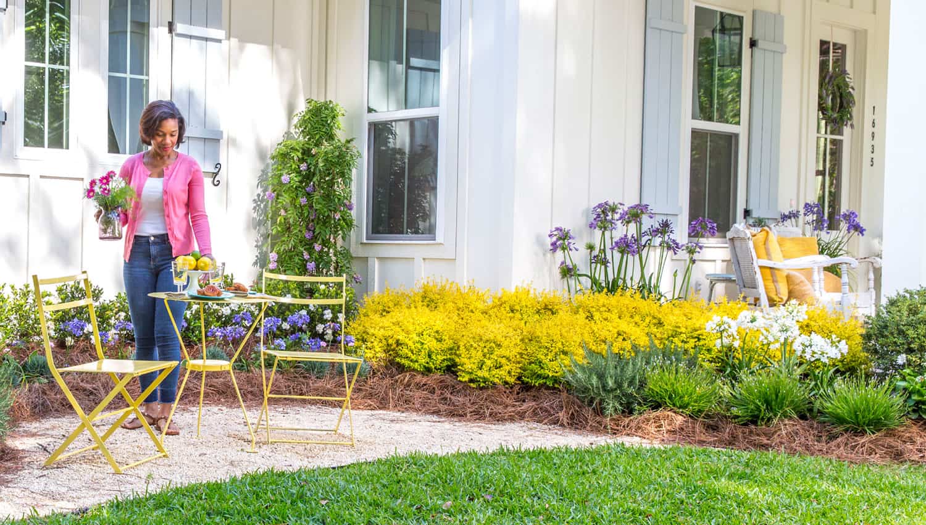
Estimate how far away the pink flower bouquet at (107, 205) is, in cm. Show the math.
Endpoints: (110, 170), (110, 240)
True span ≈ 33.3 cm
Span in the image = 240 − 170 = 70 px
Focal length ≈ 920 px
Depth = focal length × true span ÷ span in the image = 920 × 33.3 ÷ 70 = 437.7 cm
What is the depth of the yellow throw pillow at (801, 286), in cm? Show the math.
Endpoints: (799, 272), (799, 303)
True span ≈ 22.3 cm
Span in the image = 303 − 272 = 31 px
Depth = focal length × true span ÷ span in the image = 920 × 22.3 ÷ 31 = 661.8 cm
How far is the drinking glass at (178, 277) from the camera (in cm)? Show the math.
Endpoints: (179, 258), (179, 292)
True span ≈ 15.7 cm
Span in the image = 292 − 258 = 34 px
Depth = focal length × true span ÷ span in the image = 920 × 15.7 ÷ 34 = 424.8 cm
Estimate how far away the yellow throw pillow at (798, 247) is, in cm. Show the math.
Endpoints: (780, 248), (817, 242)
True span ≈ 31.8 cm
Span in the image = √((817 − 780)² + (248 − 242)²) = 37 px
Depth = focal length × true span ÷ span in the image = 920 × 31.8 ÷ 37 = 790.7 cm
